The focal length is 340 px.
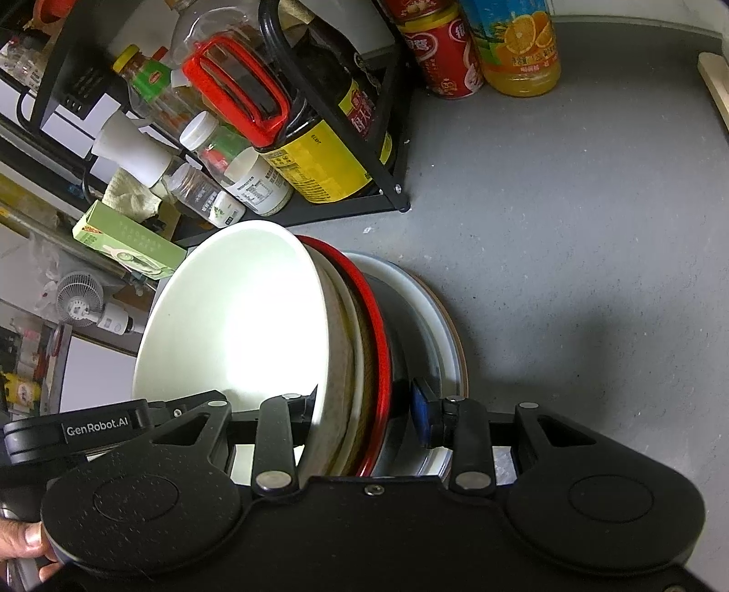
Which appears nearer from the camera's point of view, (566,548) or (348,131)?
(566,548)

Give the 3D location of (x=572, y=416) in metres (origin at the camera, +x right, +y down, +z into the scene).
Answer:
(0.116, 0.069, 0.165)

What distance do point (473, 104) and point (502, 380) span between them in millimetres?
257

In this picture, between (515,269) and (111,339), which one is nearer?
(515,269)

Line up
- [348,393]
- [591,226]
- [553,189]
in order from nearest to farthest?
[348,393] → [591,226] → [553,189]

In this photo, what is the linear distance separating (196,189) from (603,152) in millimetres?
392

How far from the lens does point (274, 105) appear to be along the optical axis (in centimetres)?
20.6

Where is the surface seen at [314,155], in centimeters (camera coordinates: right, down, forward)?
(-4.4, -10.5, 22.8)

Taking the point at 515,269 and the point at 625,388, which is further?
the point at 515,269

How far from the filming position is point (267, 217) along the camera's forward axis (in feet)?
1.09

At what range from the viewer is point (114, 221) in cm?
32.3

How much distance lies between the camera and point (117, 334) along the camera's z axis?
1085mm

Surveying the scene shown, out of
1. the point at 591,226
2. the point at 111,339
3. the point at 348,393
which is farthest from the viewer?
the point at 111,339

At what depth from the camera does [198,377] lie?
17.2cm

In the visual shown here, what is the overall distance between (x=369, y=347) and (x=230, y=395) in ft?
0.36

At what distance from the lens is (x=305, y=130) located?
0.21 meters

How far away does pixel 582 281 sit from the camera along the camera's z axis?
7.41 inches

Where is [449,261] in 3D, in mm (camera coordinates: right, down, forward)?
(54, -27, 238)

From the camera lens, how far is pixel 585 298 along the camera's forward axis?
0.18 m

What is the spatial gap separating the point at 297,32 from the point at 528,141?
20.3cm

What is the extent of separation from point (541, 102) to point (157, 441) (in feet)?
1.15

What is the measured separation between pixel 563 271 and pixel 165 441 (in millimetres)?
225

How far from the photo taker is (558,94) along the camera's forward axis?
0.785ft
